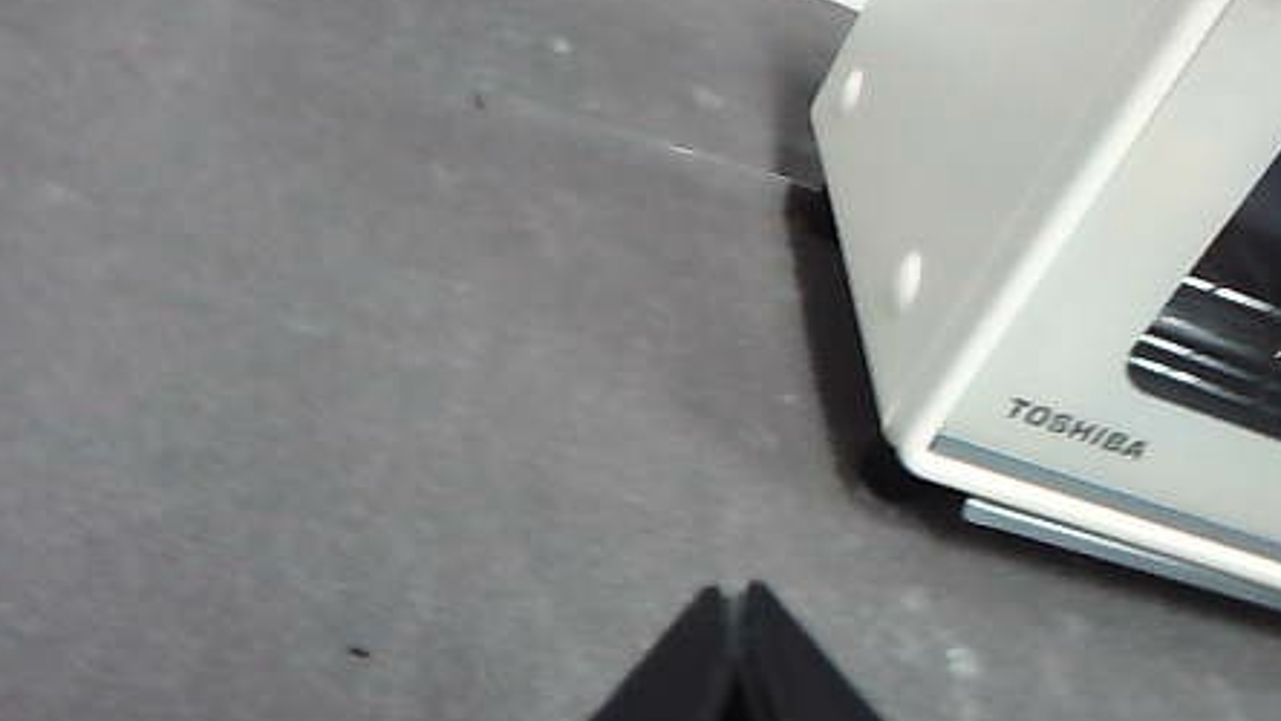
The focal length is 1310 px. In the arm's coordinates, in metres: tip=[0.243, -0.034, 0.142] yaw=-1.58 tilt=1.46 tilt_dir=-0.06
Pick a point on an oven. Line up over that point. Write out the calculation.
Oven: pixel (1175, 191)
Spot straight below the gripper: below the picture
Error right in the picture ≈ 0.103 m
Error up in the picture ≈ 0.181 m
Picture right, in the arm's axes = (cos(yaw), sin(yaw)) = (cos(-1.58), sin(-1.58)) = (-0.009, -1.000)
Picture up, in the arm's axes = (-sin(yaw), cos(yaw)) = (1.000, -0.009)
Move = error right × picture right + error up × picture up = 0.103 × (-0.009, -1.000) + 0.181 × (1.000, -0.009) = (0.180, -0.105) m
Target = tip + move = (0.243, -0.034) + (0.180, -0.105) = (0.423, -0.139) m
Distance to move = √(0.180² + (-0.105)²) = 0.208 m
Lined up to begin with (within 0.02 m)? 0.208 ≥ 0.02, so no
